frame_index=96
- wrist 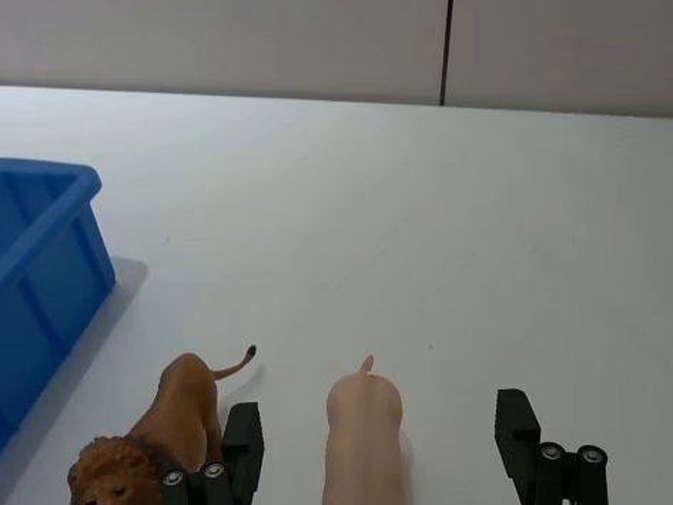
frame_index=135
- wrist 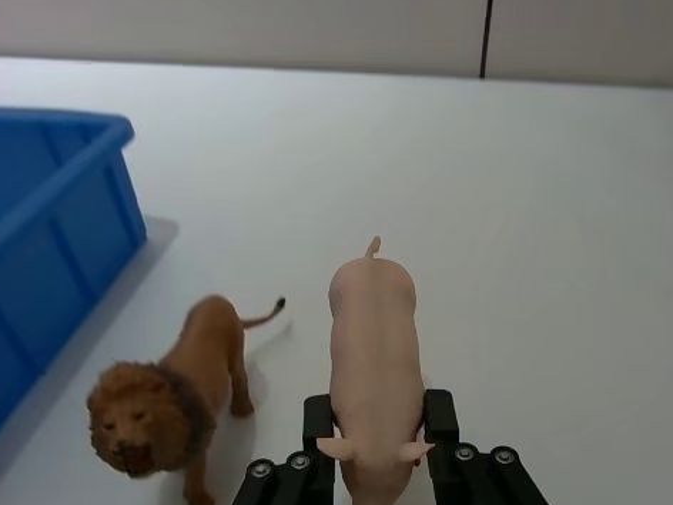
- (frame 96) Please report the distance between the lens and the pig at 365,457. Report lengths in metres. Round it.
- About 0.19 metres from the camera.
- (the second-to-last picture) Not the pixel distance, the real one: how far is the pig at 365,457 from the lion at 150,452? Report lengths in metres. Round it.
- Looks like 0.07 metres.
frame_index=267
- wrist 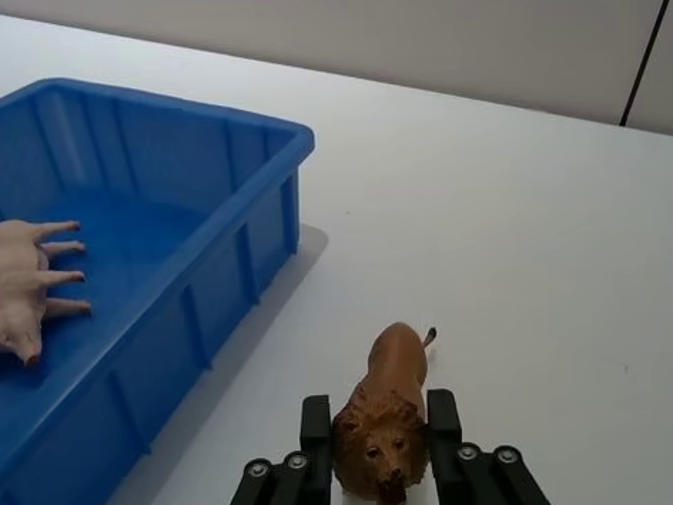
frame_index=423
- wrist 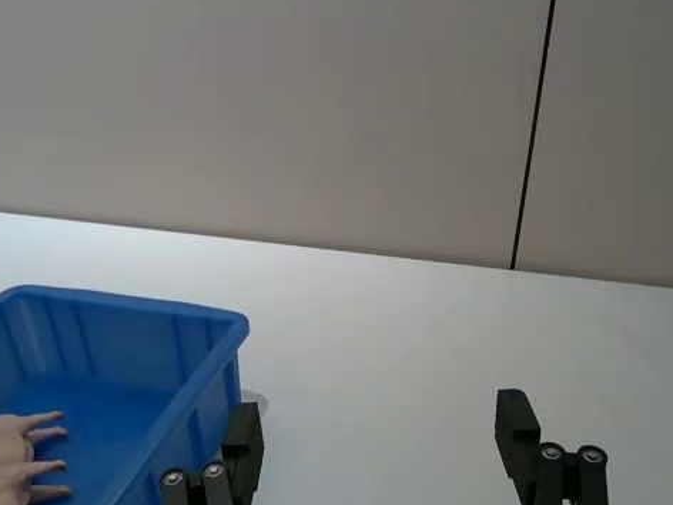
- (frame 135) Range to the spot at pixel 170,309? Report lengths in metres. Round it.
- Roughly 0.29 metres.
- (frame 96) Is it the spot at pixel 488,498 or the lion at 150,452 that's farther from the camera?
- The spot at pixel 488,498 is the more distant one.
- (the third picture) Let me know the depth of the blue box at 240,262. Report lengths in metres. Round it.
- About 0.26 metres from the camera.
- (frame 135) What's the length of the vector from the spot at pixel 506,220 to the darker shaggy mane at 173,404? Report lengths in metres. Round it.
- Around 0.23 metres, point to point.
